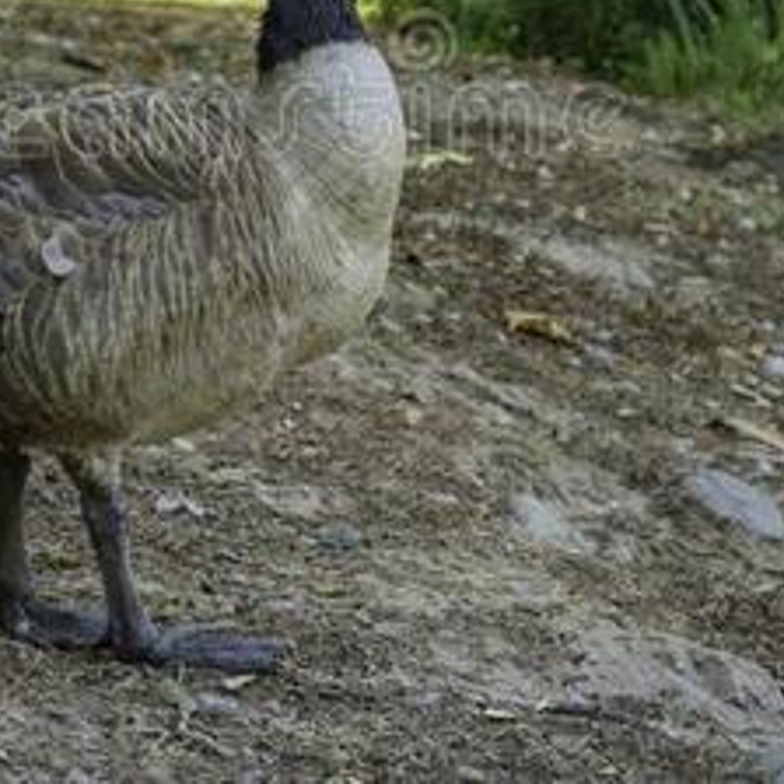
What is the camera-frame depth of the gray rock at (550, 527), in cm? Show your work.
Opposite edges: (512, 507), (590, 544)
True size across the line of sight ~ 17.6 cm
Apparent size = sqrt((590 - 512)**2 + (544 - 507)**2) = 86 px
Focal length ~ 2660 px
Distance = focal length * true size / apparent size = 2660 * 17.6 / 86 = 544.4 cm
